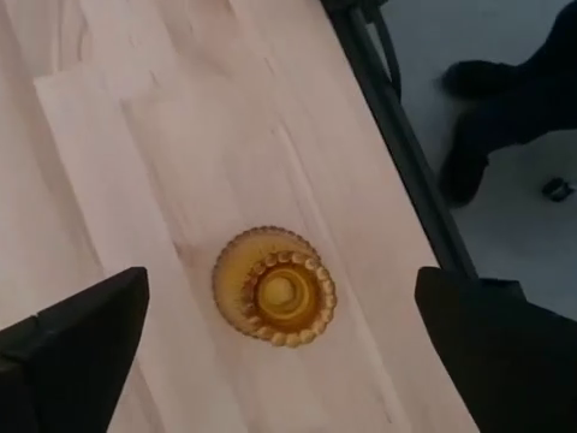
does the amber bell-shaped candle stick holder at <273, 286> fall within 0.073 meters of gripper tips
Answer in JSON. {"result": true}
